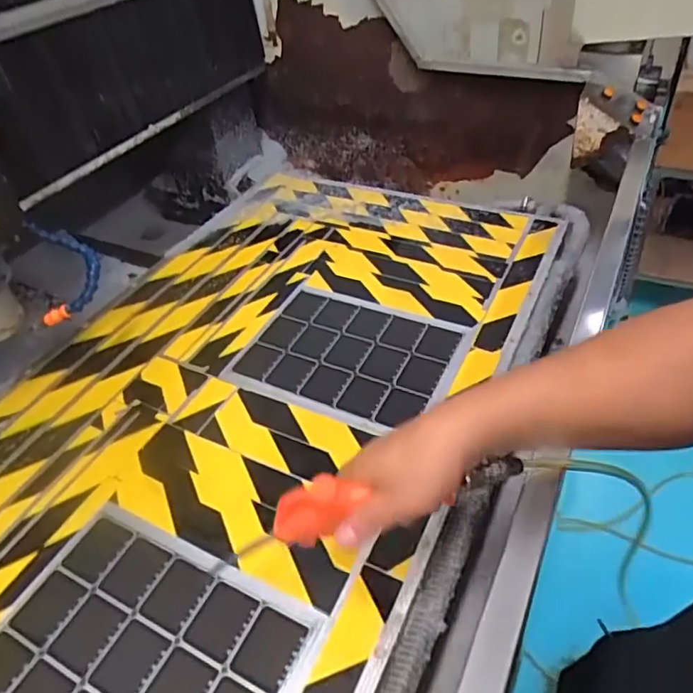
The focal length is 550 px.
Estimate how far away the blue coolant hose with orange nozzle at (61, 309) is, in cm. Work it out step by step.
Edge pixels: (33, 222), (51, 326)
Actual size ≈ 13.7 cm
Size in pixels = √((51 - 33)² + (326 - 222)²) = 106 px
Distance from the camera = focal length · actual size / size in pixels = 550 · 13.7 / 106 = 71.1 cm
